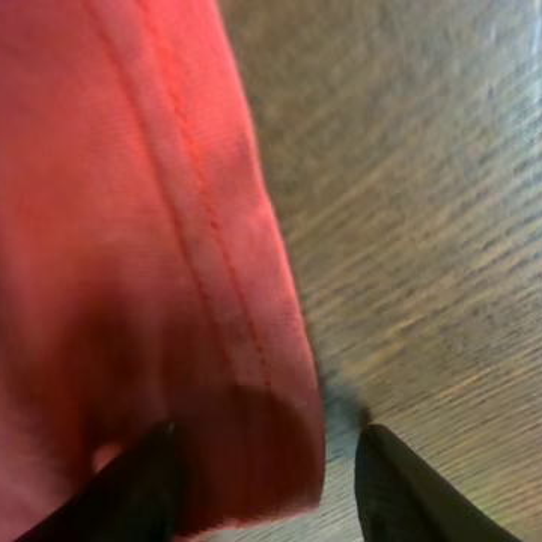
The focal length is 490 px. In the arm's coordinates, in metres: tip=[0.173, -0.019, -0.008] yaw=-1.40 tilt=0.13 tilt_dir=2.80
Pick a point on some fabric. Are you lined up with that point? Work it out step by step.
Fabric: pixel (45, 303)
Spot straight below the gripper: (265, 448)
Offset right in the image ≈ -0.037 m
Offset up in the image ≈ 0.032 m
Image right, in the arm's axes = (cos(yaw), sin(yaw)) = (cos(-1.40), sin(-1.40)) = (0.170, -0.985)
Image up, in the arm's axes = (-sin(yaw), cos(yaw)) = (0.985, 0.170)
Move = offset right × image right + offset up × image up = -0.037 × (0.170, -0.985) + 0.032 × (0.985, 0.170) = (0.025, 0.042) m
Target = tip + move = (0.173, -0.019) + (0.025, 0.042) = (0.198, 0.023) m
Length of the move = √(0.025² + 0.042²) = 0.049 m
Lined up (within 0.02 m)? 0.049 ≥ 0.02, so no
